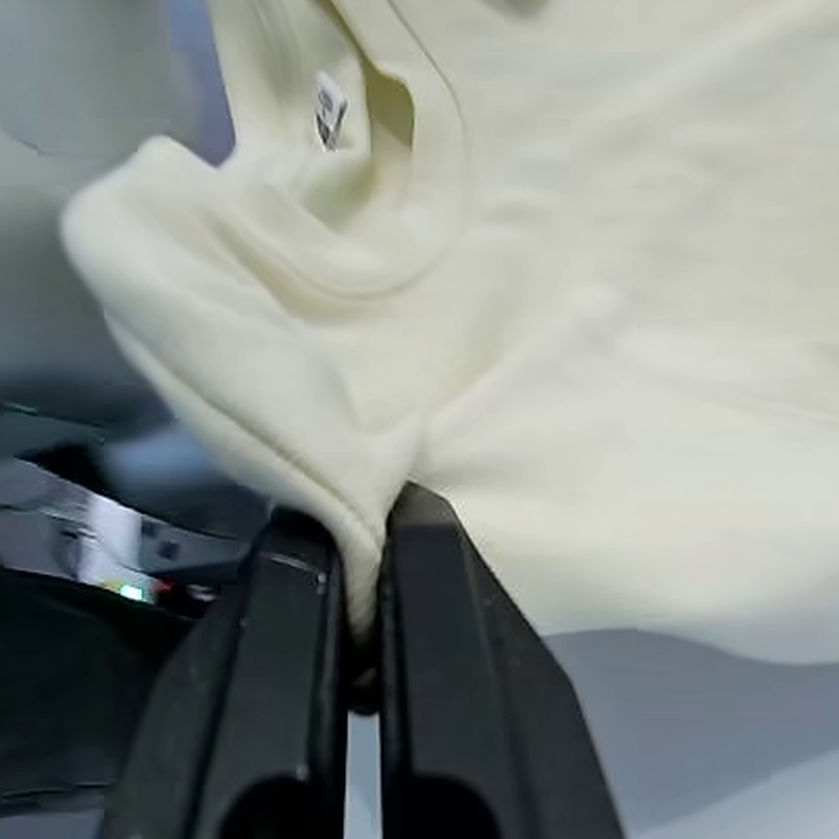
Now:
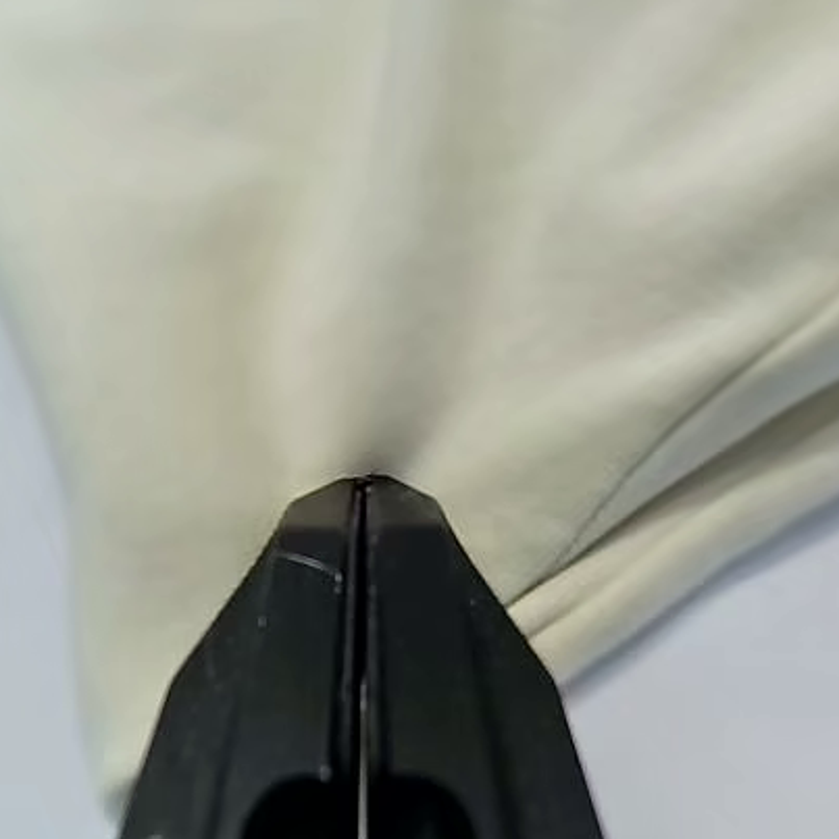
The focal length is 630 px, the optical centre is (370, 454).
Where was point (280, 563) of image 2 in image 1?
on the gripper
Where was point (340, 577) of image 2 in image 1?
on the gripper
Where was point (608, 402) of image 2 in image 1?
out of view
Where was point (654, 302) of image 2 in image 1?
out of view
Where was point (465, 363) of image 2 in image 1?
out of view
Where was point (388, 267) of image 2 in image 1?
out of view
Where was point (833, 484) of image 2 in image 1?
out of view
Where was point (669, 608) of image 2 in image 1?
out of view
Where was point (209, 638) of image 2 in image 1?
on the gripper
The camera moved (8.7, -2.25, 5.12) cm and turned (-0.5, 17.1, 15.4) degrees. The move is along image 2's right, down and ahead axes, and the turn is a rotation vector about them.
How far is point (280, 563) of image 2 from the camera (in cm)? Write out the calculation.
Same point in image 1: it moves with the camera, so can't triangulate
Depth ≈ 6.9 cm
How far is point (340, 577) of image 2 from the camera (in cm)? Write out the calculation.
Same point in image 1: it moves with the camera, so can't triangulate
Depth ≈ 6.7 cm
